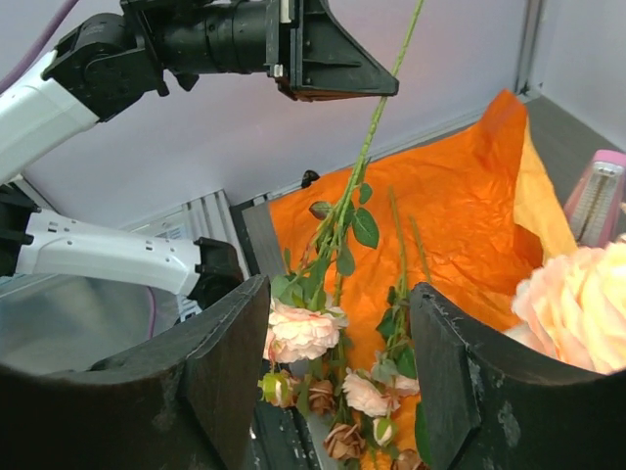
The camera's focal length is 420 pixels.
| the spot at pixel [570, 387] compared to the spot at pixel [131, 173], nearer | the spot at pixel [570, 387] |
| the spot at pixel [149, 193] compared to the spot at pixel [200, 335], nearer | the spot at pixel [200, 335] |
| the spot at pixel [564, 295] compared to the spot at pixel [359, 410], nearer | the spot at pixel [564, 295] |
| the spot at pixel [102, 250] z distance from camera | 51.4 cm |
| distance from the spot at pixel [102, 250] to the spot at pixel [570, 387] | 54.4 cm |
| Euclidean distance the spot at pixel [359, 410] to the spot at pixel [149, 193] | 58.9 cm |
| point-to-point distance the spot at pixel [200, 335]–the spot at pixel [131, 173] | 80.9 cm |
